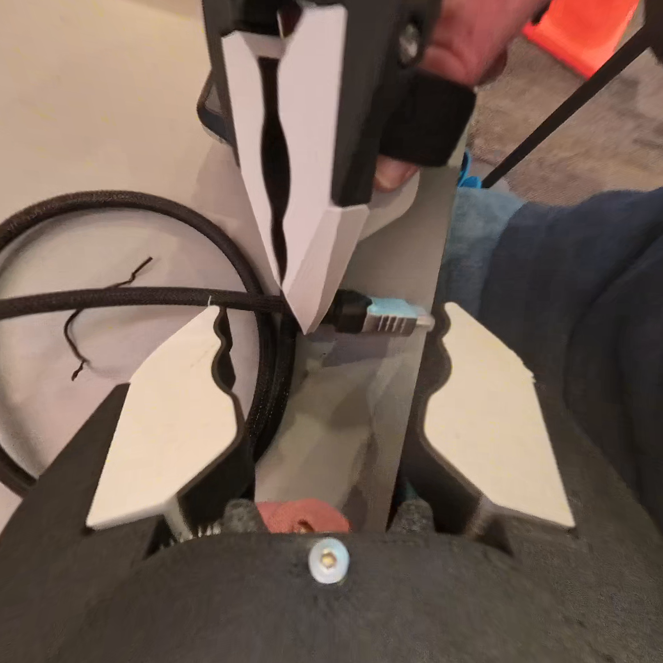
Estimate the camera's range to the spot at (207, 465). About 6.6 centimeters.
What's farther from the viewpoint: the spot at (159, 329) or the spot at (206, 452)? The spot at (159, 329).
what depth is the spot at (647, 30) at About 14.4 centimeters.
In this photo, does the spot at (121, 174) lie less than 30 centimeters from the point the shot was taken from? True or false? True.
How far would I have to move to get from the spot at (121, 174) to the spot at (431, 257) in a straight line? About 16.0 centimeters.
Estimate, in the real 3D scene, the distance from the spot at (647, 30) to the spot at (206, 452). About 23.8 centimeters.
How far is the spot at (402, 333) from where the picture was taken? About 15.3 centimeters.
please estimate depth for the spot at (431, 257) About 17.4 centimeters.
